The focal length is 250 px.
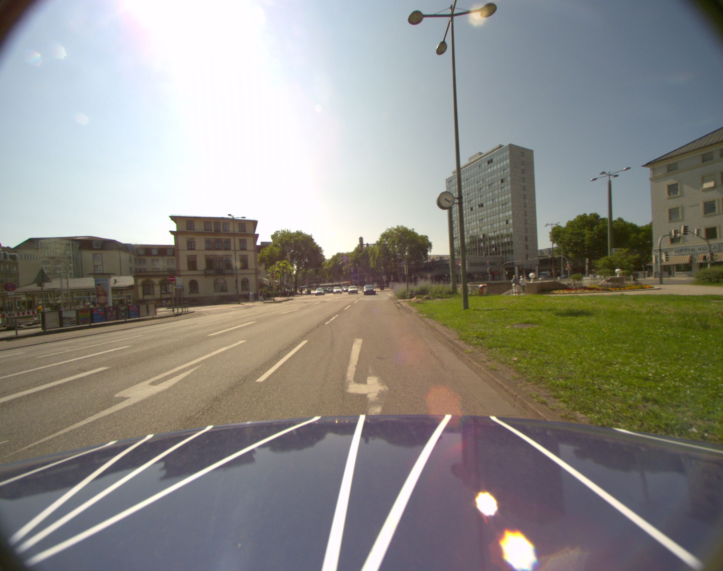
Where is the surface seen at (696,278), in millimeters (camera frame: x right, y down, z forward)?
(28360, -811, 21598)

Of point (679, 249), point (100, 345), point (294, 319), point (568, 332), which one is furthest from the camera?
point (679, 249)

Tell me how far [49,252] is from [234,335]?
81.2 metres

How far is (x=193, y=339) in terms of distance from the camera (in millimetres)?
8702

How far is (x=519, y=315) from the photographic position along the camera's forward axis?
829 centimetres

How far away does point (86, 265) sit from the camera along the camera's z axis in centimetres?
6093

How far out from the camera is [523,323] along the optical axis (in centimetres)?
738

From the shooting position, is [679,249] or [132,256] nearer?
[679,249]

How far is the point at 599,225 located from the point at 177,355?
361 ft

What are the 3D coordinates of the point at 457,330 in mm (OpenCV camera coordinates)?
(2745, 1230, 7373)

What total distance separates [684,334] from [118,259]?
89.6 meters

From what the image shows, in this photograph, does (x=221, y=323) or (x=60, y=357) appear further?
(x=221, y=323)

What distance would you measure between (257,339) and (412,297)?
15.4 meters

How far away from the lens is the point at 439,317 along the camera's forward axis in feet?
32.2

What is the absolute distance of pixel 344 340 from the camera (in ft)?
25.2

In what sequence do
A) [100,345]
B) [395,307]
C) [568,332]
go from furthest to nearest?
[395,307] > [100,345] > [568,332]

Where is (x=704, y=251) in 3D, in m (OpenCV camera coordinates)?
(49.21, -5.31, 36.55)

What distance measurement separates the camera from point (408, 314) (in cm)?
1305

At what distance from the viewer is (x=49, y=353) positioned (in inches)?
312

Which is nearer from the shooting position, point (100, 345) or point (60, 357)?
point (60, 357)

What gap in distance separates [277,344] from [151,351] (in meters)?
3.53

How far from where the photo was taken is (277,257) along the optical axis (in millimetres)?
70546

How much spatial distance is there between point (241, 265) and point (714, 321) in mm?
54894
